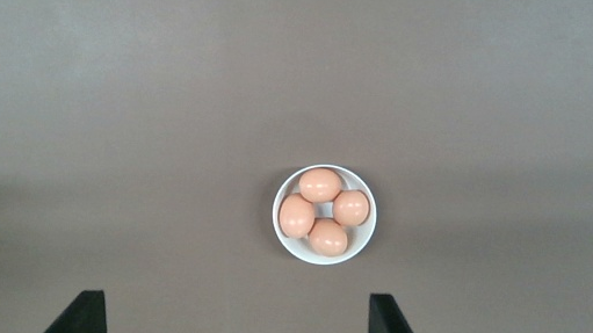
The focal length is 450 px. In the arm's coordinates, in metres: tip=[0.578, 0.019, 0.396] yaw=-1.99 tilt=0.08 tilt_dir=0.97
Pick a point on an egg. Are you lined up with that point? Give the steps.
Egg: at (352, 207)
Spot straight below the gripper: (283, 155)
Error right in the image: about 0.079 m
Error up in the image: about -0.055 m
Image right, in the arm's axes = (cos(yaw), sin(yaw)) = (cos(-1.99), sin(-1.99)) = (-0.407, -0.913)
Image up, in the arm's axes = (-sin(yaw), cos(yaw)) = (0.913, -0.407)
Move = error right * image right + error up * image up = 0.079 * (-0.407, -0.913) + (-0.055) * (0.913, -0.407) = (-0.082, -0.050) m
New position = tip + move = (0.578, 0.019) + (-0.082, -0.050) = (0.496, -0.031) m
Length of the move = sqrt((-0.082)^2 + (-0.050)^2) = 0.096 m
Lined up (within 0.02 m)? 0.096 >= 0.02, so no
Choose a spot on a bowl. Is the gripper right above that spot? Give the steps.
Bowl: at (359, 236)
Spot straight below the gripper: (283, 155)
Error right in the image: about 0.089 m
Error up in the image: about -0.093 m
Image right, in the arm's axes = (cos(yaw), sin(yaw)) = (cos(-1.99), sin(-1.99)) = (-0.407, -0.913)
Image up, in the arm's axes = (-sin(yaw), cos(yaw)) = (0.913, -0.407)
Move = error right * image right + error up * image up = 0.089 * (-0.407, -0.913) + (-0.093) * (0.913, -0.407) = (-0.121, -0.043) m
New position = tip + move = (0.578, 0.019) + (-0.121, -0.043) = (0.457, -0.024) m
Length of the move = sqrt((-0.121)^2 + (-0.043)^2) = 0.128 m
Lined up (within 0.02 m)? 0.128 >= 0.02, so no
